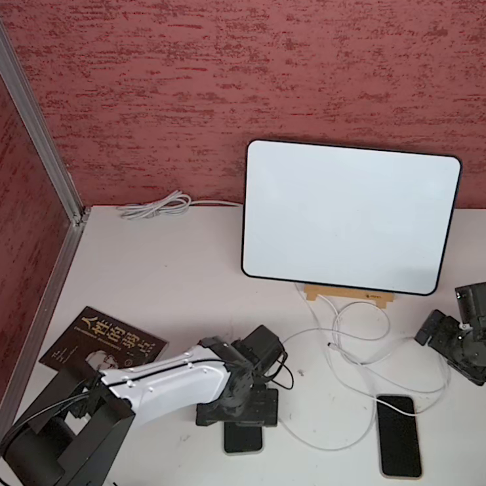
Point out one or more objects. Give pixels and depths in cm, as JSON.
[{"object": "white board black frame", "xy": [376, 219], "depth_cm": 96.7}, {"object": "wooden board stand", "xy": [381, 298], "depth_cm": 101.1}, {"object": "coiled white cable at back", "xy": [131, 211], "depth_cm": 119.5}]
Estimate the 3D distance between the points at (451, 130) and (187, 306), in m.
0.715
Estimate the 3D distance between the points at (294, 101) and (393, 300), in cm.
47.6
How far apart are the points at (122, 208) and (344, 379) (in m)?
0.696
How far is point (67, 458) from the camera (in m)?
0.448
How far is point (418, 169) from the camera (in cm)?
91.2
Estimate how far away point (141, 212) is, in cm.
118.8
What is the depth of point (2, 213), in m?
0.954
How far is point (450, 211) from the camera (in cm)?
93.7
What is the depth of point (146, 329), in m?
1.005
